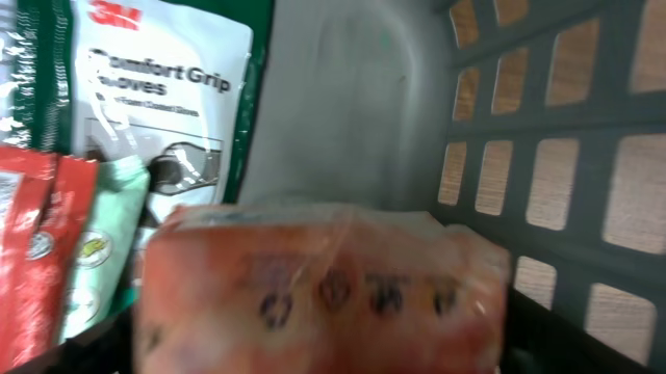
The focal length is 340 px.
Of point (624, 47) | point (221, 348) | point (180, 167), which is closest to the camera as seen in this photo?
point (221, 348)

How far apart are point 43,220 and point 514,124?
0.151 metres

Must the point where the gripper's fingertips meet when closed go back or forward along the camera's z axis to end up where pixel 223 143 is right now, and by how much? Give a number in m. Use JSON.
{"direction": "forward", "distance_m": 0.035}

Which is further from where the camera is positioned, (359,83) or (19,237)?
(359,83)

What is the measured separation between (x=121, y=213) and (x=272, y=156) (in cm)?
6.0

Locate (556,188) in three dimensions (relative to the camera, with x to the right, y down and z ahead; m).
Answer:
(0.064, 0.000, 0.096)

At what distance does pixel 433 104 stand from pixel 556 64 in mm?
56

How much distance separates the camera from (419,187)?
6.12 inches

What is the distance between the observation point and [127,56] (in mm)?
119

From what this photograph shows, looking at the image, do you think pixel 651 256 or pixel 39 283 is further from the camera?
pixel 39 283

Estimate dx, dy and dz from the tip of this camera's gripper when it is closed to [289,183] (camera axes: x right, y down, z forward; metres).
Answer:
(-0.018, -0.036, 0.053)

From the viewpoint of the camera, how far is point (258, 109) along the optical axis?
0.142 metres

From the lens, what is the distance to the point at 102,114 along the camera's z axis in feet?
0.390

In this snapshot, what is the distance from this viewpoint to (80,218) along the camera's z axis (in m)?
0.105

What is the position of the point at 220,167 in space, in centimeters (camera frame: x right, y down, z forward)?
(-4.4, -0.8, 12.9)

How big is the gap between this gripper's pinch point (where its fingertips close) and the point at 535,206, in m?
0.068

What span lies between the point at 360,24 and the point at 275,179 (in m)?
0.077

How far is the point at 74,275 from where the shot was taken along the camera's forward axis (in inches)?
4.13

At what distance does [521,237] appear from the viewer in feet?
0.344

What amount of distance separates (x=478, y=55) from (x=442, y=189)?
0.055 metres

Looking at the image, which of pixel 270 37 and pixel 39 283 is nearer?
pixel 39 283

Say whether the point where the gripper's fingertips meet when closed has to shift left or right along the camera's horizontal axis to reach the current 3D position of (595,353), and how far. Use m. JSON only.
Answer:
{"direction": "right", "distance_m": 0.047}

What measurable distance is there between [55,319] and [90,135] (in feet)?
0.200

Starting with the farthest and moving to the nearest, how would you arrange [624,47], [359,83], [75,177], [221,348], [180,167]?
[359,83] → [180,167] → [75,177] → [624,47] → [221,348]

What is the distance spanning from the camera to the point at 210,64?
0.127 meters

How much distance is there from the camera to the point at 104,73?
118 millimetres

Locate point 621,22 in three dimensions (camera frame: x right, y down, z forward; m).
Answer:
(0.071, -0.041, 0.082)
